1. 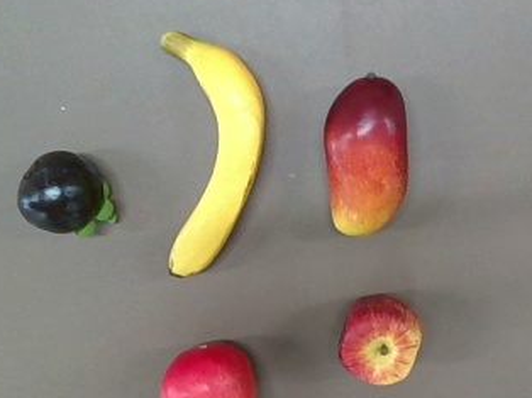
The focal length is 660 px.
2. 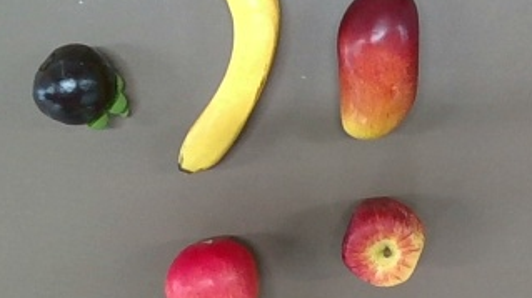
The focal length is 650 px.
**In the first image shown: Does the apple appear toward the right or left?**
right

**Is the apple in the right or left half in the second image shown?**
right

